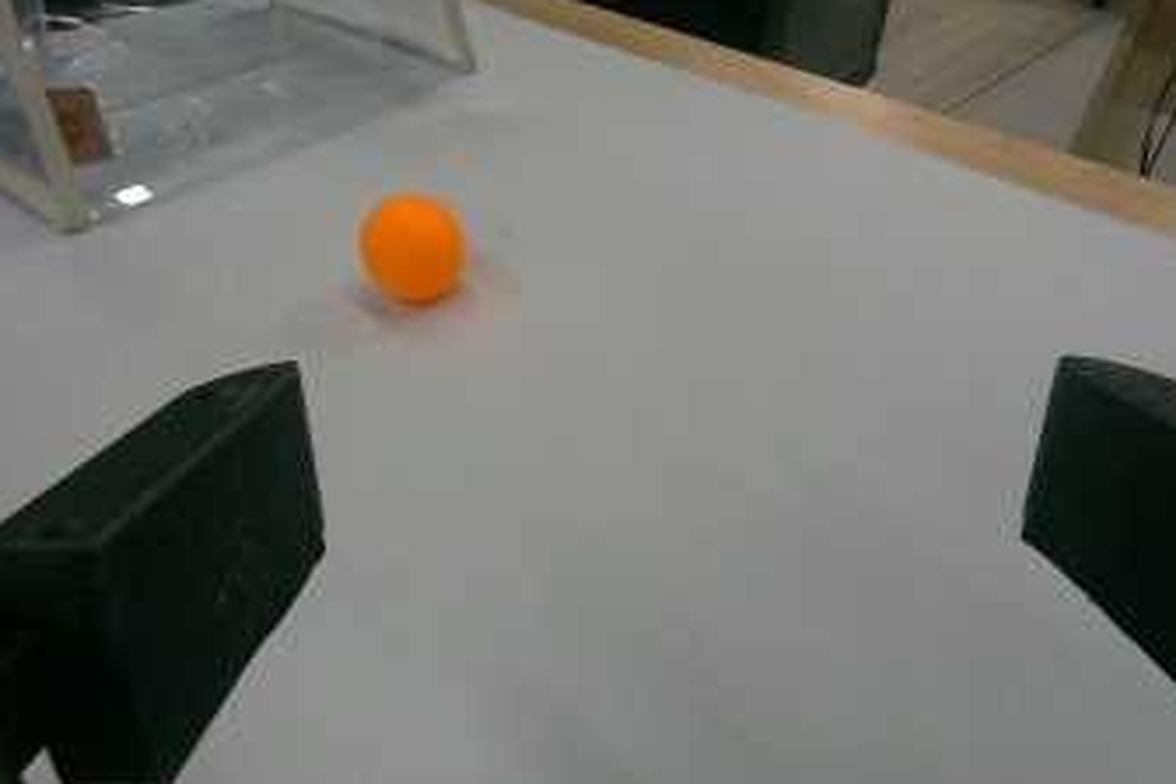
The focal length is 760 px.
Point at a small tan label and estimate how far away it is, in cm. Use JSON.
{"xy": [75, 106], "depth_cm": 32.6}
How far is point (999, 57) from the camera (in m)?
2.220
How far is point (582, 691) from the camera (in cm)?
18.7
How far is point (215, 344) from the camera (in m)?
0.284
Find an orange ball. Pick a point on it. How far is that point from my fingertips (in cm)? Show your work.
Where the fingertips would meet: pixel (677, 464), depth ≈ 11.2 cm
Orange ball: pixel (411, 229), depth ≈ 28.1 cm
Ahead = object depth - fingertip depth = 28.1 - 11.2 = 16.9 cm
Right of the fingertips ≈ -8.5 cm
Down from the fingertips ≈ -7.5 cm
Total distance = √(ahead² + right² + down²) = √(16.9² + (-8.5)² + (-7.5)²) = 20.3 cm
